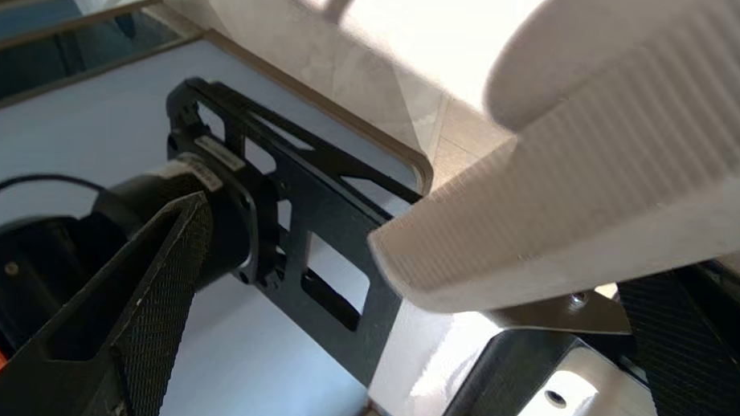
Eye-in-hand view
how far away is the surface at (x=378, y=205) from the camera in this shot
~28.3 centimeters
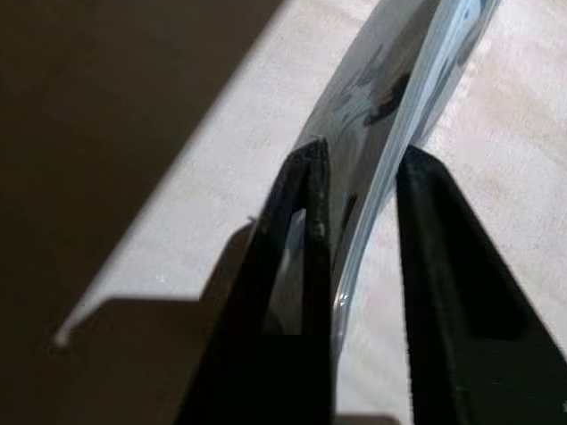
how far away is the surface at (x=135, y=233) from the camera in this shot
~18.6 centimeters
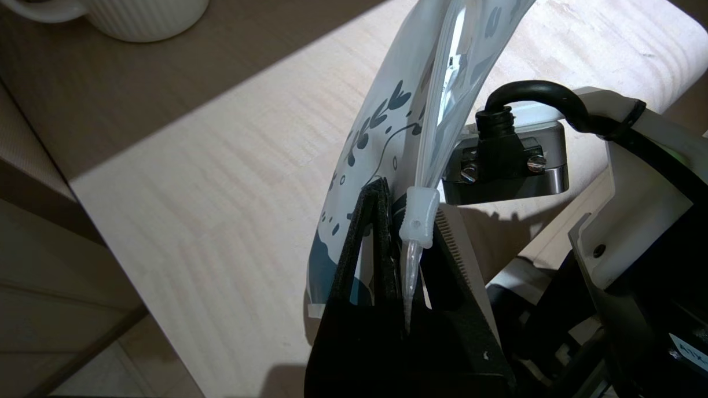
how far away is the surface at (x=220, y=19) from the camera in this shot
~28.0 centimeters
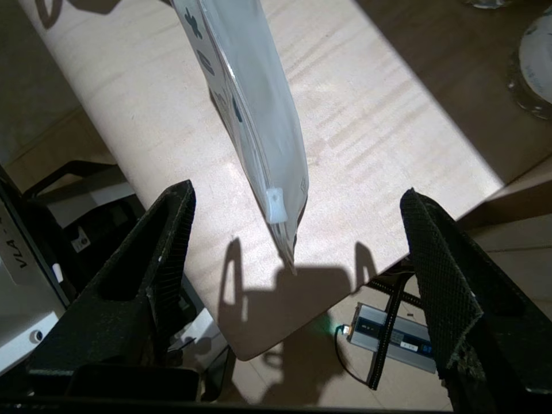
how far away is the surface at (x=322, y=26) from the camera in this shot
~26.4 centimeters
